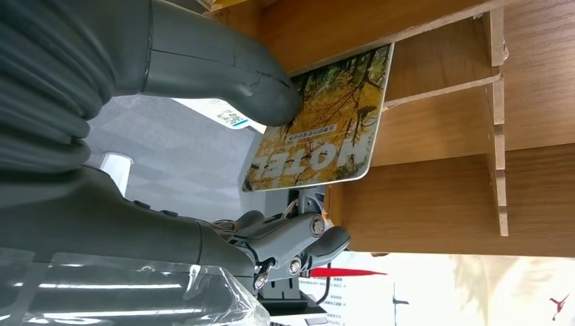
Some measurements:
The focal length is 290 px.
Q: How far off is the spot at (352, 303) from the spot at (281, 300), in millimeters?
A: I get 4296mm.
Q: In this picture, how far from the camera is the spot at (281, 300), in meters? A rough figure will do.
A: It's 1.03m away.
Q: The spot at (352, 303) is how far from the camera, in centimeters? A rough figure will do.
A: Its depth is about 478cm.
